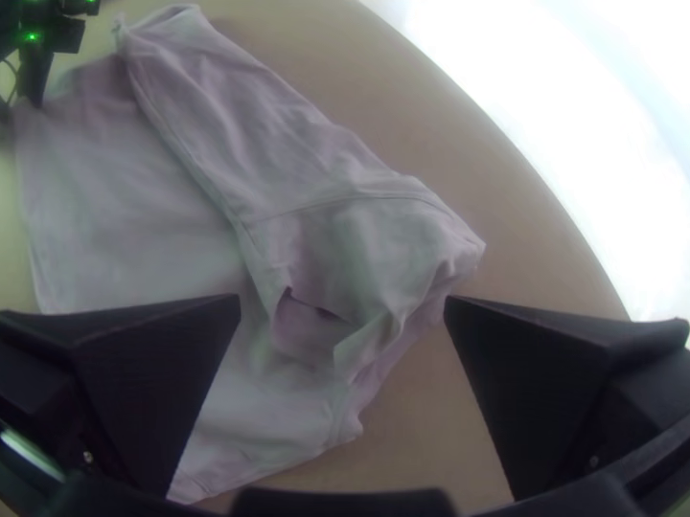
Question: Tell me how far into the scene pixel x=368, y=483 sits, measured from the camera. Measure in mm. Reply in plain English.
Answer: Roughly 260 mm.

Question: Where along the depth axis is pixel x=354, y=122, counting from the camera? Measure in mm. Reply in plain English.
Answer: Looks like 371 mm.

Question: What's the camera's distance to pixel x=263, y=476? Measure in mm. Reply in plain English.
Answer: 247 mm, roughly.

